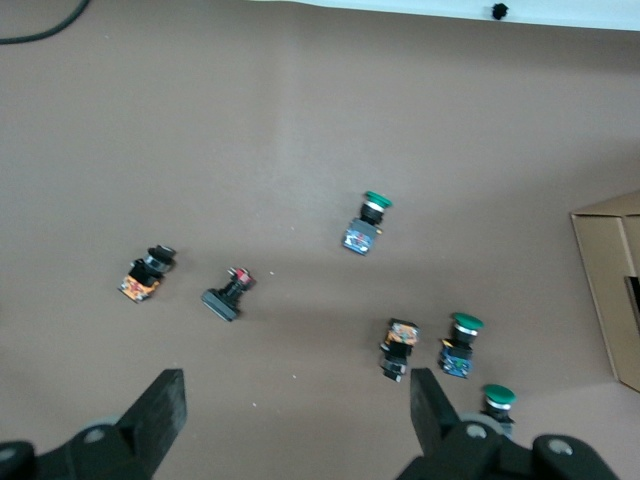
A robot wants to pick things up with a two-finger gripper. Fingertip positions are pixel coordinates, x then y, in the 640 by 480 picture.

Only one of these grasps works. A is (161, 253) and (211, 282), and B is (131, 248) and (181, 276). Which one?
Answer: B

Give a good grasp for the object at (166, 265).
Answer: [[132, 258], [169, 283]]

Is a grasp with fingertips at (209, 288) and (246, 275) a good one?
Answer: No

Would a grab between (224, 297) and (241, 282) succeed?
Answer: No

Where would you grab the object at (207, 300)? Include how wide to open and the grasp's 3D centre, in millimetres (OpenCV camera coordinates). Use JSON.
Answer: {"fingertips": [[206, 273], [244, 327]], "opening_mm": 87, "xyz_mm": [-129, 79, 514]}

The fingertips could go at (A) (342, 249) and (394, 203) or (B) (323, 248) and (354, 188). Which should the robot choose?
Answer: A

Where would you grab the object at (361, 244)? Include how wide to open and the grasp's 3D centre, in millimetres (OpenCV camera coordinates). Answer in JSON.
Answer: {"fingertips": [[347, 213], [386, 234]], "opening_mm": 58, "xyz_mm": [58, -23, 510]}

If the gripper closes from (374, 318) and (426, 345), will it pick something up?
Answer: Yes

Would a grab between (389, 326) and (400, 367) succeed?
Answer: No

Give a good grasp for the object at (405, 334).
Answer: [[374, 340], [414, 354]]

